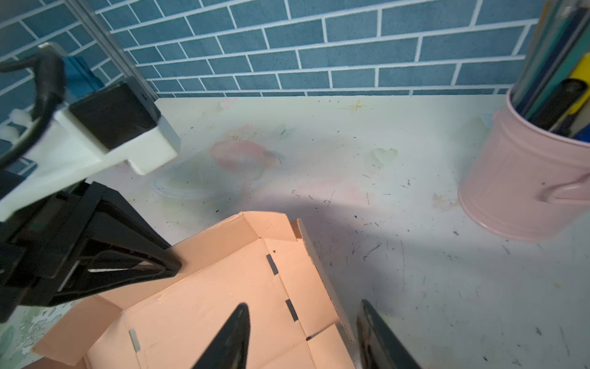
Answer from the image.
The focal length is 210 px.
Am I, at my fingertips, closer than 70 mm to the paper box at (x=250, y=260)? no
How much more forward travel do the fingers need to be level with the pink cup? 93 mm
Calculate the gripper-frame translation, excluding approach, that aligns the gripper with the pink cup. 189 mm right / 14 mm up
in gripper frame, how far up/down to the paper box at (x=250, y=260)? 67 mm down
